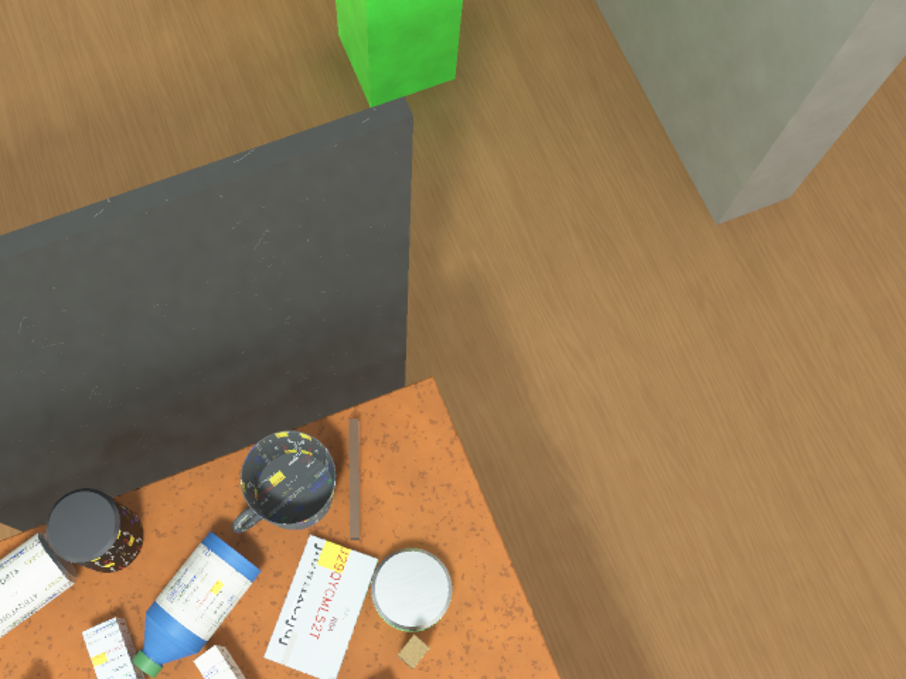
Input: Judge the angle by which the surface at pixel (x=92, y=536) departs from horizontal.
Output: 0°.
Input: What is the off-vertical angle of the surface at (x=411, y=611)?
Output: 90°.
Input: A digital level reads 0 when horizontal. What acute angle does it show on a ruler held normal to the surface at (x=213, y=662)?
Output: 89°.
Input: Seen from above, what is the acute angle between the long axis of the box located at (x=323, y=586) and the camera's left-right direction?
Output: 72°.
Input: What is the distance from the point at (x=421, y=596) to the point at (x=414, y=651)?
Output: 3 inches.
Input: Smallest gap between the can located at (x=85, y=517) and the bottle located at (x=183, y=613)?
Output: 2 inches.
